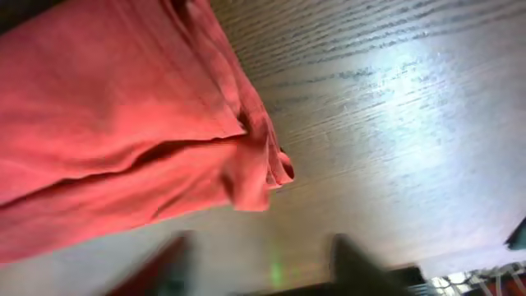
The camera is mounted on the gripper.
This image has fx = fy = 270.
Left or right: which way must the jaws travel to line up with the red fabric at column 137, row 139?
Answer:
left
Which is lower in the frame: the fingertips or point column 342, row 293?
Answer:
point column 342, row 293
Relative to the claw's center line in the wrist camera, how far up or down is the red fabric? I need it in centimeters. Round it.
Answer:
2 cm up
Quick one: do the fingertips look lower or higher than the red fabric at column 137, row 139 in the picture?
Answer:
lower
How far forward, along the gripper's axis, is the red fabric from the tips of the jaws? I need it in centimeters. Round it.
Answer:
about 5 cm
